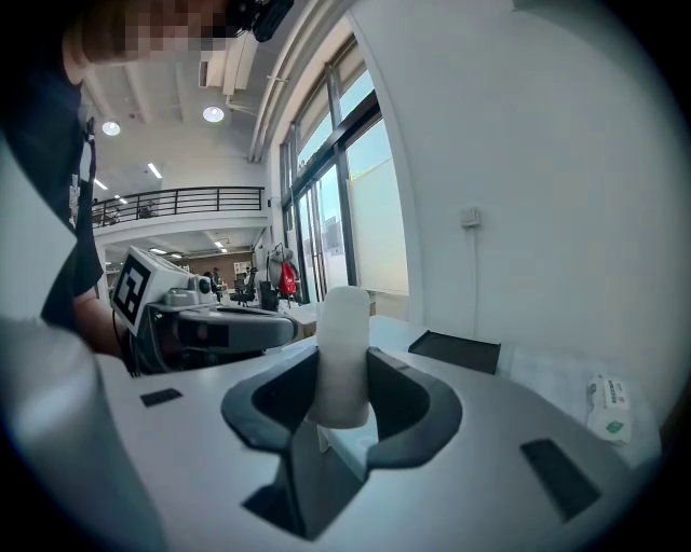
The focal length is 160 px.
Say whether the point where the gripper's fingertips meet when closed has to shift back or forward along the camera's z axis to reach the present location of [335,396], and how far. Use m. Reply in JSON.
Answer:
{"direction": "back", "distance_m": 0.019}

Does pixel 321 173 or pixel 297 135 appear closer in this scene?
pixel 321 173

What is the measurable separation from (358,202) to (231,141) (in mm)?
5102

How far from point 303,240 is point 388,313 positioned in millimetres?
2126

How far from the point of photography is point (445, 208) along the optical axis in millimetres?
723

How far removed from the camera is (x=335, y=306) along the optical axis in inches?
4.11

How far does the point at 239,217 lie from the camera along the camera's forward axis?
4.038 meters

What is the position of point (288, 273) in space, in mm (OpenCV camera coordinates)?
(-1047, 43, 2918)

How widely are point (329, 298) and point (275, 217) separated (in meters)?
4.325

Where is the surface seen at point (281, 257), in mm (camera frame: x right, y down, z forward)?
(-1211, -262, 2950)

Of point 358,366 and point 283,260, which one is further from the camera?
point 283,260

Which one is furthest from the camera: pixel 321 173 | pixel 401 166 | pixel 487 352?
pixel 321 173

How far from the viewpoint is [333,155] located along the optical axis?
194.7cm

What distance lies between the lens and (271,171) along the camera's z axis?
146.34 inches

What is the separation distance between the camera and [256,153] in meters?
3.940

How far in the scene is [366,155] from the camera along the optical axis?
1.555 meters

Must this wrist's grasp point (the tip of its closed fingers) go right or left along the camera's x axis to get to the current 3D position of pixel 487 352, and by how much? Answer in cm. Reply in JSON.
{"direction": "right", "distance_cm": 40.1}

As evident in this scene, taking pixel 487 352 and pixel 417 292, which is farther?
pixel 417 292

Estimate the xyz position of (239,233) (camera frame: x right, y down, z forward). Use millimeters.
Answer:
(-3278, -1161, 4450)

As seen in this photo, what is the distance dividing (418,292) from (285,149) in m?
4.871

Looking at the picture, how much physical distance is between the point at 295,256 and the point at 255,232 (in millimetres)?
2364

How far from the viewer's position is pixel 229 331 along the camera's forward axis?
10.6cm

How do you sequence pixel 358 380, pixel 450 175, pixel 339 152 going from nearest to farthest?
1. pixel 358 380
2. pixel 450 175
3. pixel 339 152

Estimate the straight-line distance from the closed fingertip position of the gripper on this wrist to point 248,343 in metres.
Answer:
0.070

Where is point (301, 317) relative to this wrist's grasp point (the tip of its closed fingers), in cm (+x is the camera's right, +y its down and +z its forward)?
(-33.5, 31.2, 111.7)

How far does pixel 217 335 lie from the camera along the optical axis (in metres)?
0.101

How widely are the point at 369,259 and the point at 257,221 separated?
4.033 meters
